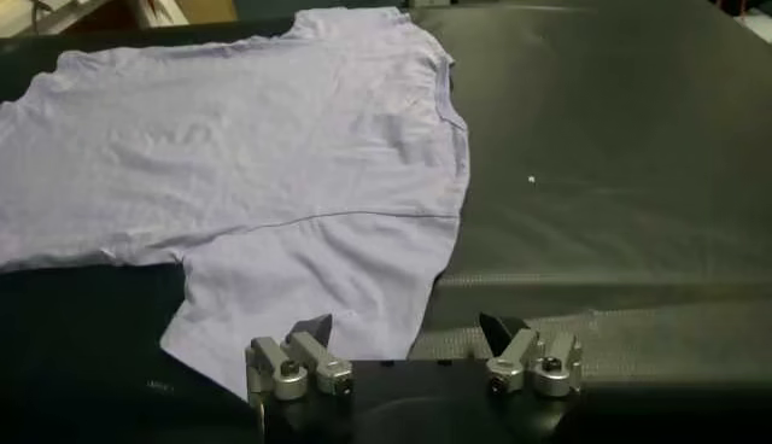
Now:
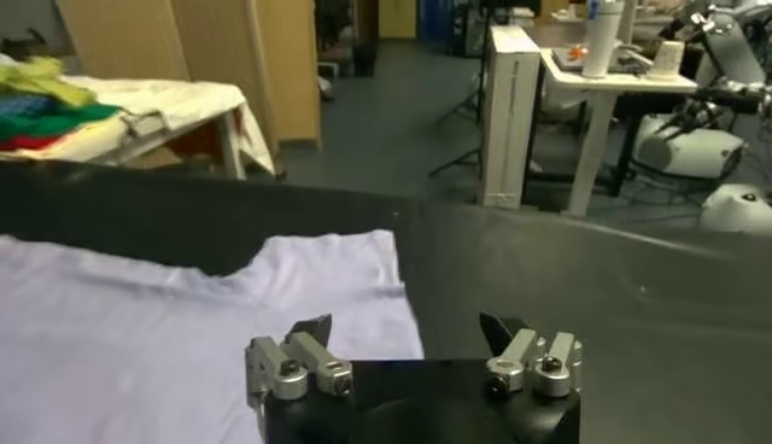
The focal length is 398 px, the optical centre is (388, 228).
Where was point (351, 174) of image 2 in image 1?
hidden
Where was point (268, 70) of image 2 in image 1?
out of view
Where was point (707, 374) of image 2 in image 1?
[569, 104]
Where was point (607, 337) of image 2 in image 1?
[505, 95]
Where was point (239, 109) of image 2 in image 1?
out of view
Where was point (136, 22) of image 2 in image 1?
out of view
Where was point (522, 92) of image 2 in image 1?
out of view
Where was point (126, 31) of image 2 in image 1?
out of view
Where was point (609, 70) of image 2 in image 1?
out of view
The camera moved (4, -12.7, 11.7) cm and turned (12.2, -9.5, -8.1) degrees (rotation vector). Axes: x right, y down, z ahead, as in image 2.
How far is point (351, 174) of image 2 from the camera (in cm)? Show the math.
In image 1: hidden, so can't triangulate
Estimated depth ≈ 249.2 cm
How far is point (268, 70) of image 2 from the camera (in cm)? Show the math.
In image 1: out of view, so can't triangulate
Estimated depth ≈ 220.9 cm
